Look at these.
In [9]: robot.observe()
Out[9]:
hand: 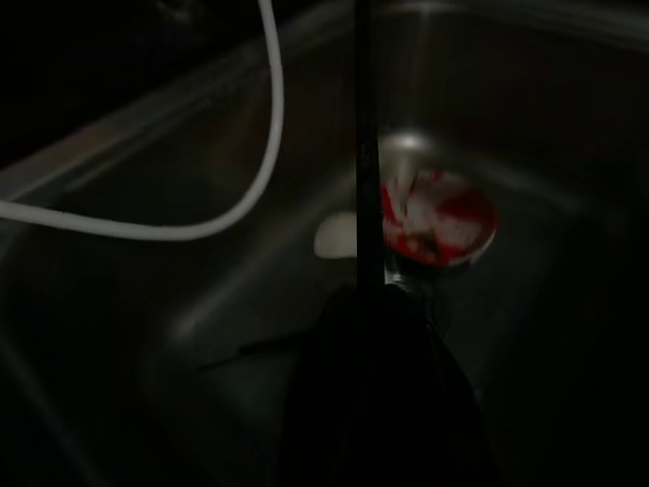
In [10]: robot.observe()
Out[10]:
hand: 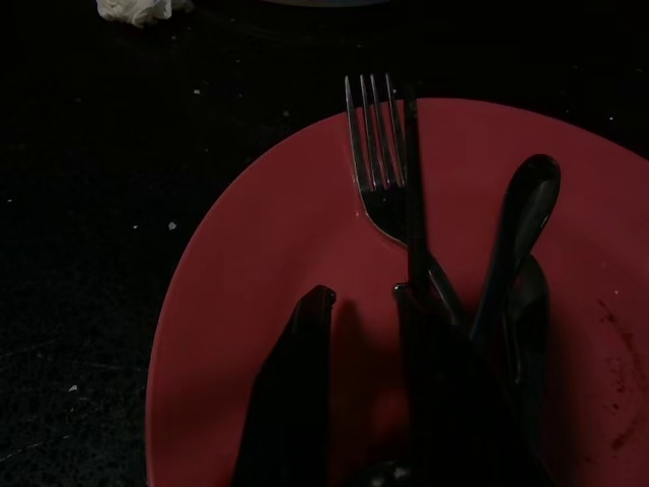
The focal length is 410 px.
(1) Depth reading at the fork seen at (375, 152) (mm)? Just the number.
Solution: 159
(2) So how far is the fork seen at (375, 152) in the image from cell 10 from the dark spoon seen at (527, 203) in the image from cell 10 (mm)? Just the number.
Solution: 57
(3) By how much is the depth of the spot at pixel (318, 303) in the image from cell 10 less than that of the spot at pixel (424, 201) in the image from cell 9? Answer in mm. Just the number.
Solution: 343
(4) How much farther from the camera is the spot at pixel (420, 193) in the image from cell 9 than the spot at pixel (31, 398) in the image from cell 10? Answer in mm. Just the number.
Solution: 312
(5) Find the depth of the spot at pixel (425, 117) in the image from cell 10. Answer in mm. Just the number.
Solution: 165
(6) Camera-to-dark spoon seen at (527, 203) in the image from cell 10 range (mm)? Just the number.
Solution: 144
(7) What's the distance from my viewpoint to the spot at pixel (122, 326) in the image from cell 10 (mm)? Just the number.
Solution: 136
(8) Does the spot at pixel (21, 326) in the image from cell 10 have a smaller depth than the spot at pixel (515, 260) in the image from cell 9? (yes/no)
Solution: Yes.
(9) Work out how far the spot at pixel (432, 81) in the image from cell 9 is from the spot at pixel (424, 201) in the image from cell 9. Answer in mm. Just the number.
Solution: 136
